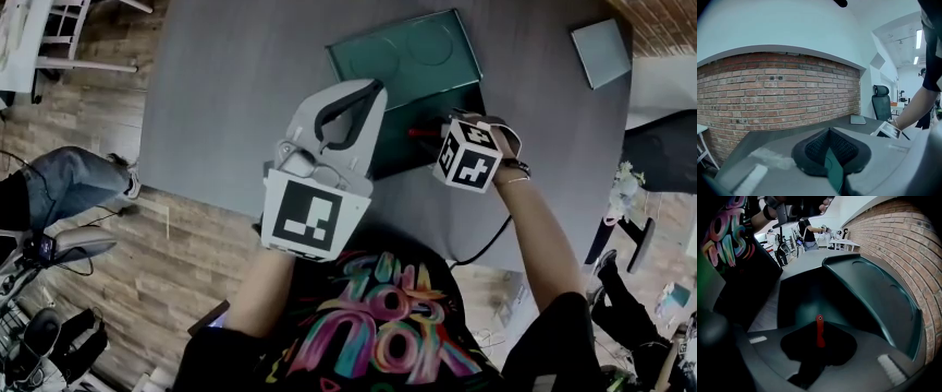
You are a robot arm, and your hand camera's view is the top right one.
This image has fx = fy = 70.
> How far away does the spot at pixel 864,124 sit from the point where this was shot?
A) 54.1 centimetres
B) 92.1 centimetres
A
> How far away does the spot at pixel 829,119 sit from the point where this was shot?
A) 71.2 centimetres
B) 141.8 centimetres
A
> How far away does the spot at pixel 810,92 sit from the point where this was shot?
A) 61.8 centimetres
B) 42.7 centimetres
A
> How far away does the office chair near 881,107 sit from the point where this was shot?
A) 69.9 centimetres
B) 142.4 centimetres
A
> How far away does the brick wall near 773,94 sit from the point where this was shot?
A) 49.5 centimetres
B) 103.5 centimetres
A
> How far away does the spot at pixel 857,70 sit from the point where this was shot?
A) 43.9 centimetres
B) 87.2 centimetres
B
